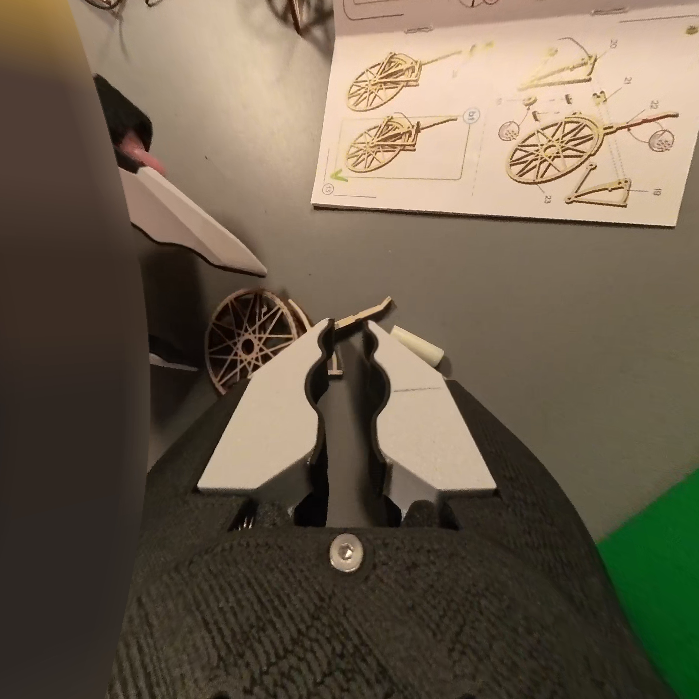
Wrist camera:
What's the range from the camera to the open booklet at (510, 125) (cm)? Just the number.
13.6

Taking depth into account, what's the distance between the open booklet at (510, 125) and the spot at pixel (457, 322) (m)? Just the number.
0.094

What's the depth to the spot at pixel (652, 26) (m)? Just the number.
0.122

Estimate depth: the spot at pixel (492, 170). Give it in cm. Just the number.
13.9

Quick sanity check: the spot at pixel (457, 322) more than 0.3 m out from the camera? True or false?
False.

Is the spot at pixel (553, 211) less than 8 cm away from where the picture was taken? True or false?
False.

